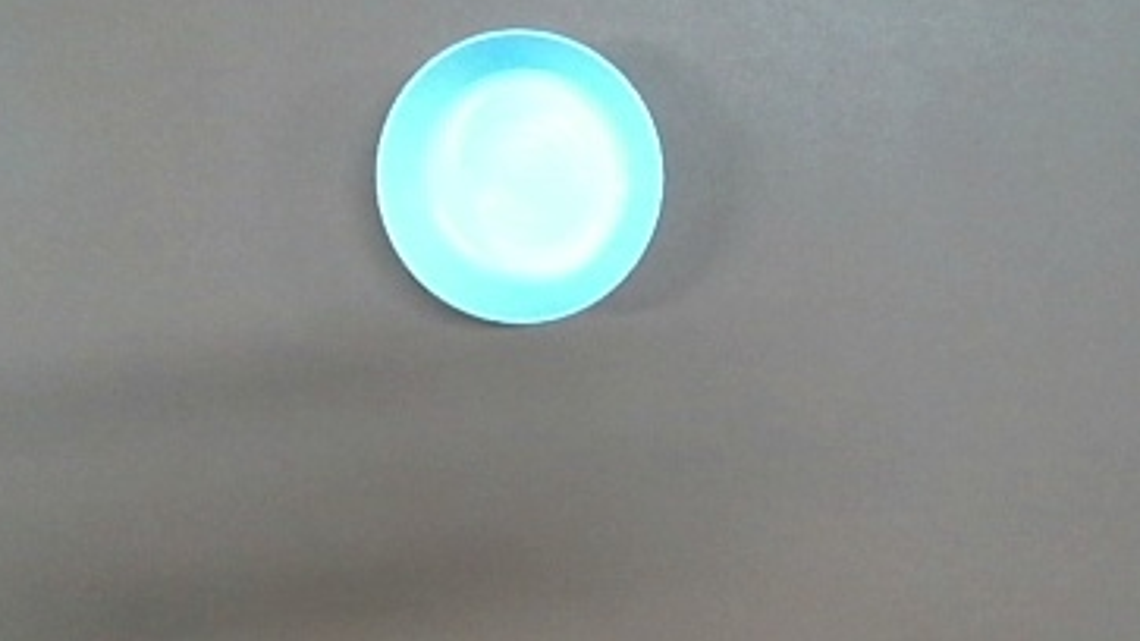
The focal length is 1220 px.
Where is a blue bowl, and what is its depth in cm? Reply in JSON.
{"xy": [519, 174], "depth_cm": 54.2}
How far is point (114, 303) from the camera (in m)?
0.568
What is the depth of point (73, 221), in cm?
55.8
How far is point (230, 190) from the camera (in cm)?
55.4
